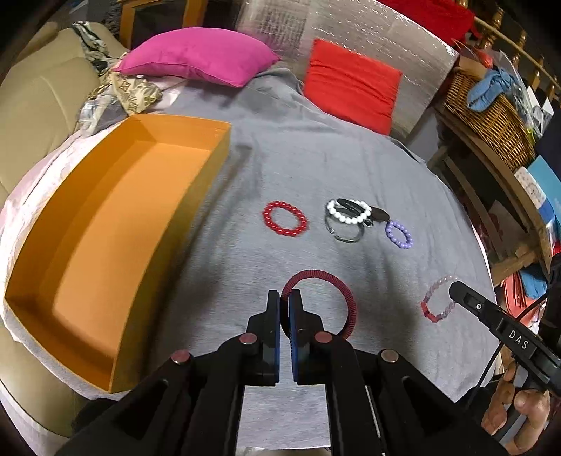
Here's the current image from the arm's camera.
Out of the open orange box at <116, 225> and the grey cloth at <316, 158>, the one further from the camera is the grey cloth.
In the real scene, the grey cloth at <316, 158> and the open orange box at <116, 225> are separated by 14.6 inches, point to point.
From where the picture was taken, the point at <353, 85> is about 25.8 inches away.
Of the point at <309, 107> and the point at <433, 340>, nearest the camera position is the point at <433, 340>.
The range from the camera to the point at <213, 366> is 2.4 inches.
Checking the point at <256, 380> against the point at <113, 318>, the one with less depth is the point at <256, 380>.
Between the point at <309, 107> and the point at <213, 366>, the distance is 26.8 inches.
